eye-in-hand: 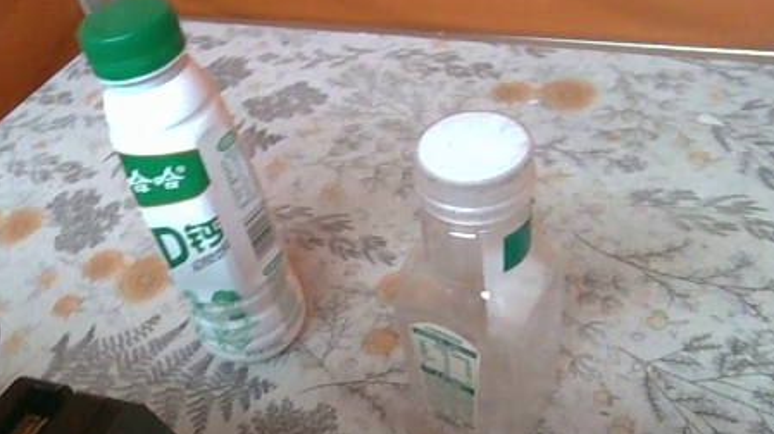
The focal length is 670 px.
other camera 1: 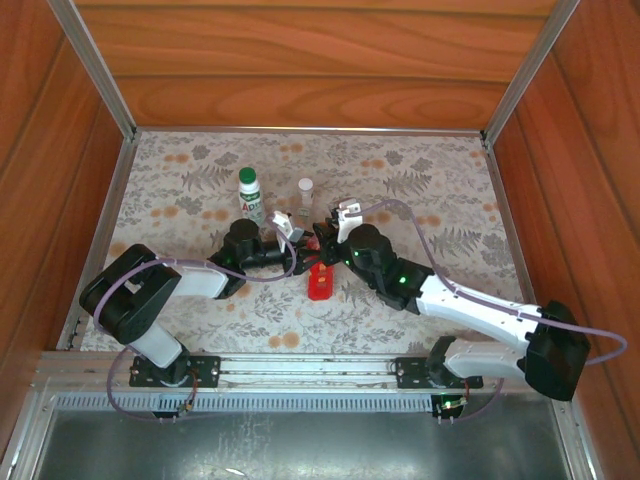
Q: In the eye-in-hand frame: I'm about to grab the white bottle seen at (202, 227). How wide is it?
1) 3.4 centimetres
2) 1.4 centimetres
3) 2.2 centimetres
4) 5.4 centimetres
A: 4
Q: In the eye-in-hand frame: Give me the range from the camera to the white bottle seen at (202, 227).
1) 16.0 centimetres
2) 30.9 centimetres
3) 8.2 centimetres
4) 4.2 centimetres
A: 2
